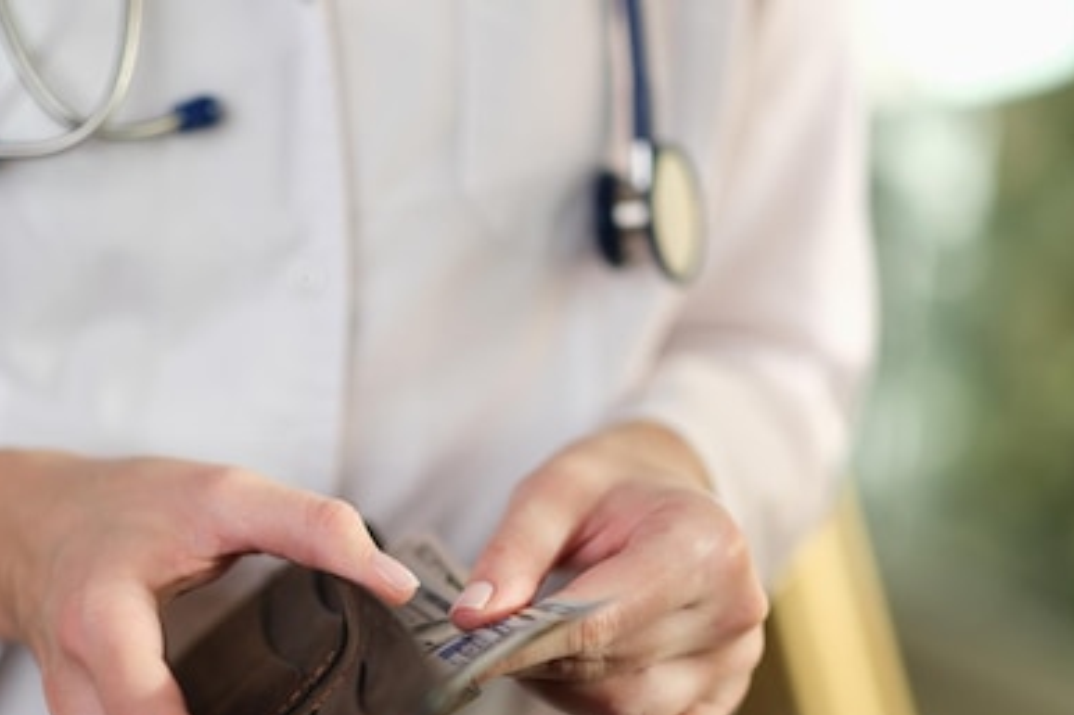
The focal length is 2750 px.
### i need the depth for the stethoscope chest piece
About 889 mm.

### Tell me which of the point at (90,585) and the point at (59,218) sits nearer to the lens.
That would be the point at (90,585).

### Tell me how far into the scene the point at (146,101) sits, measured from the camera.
Looks like 864 mm.

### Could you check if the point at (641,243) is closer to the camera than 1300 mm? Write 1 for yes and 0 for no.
1

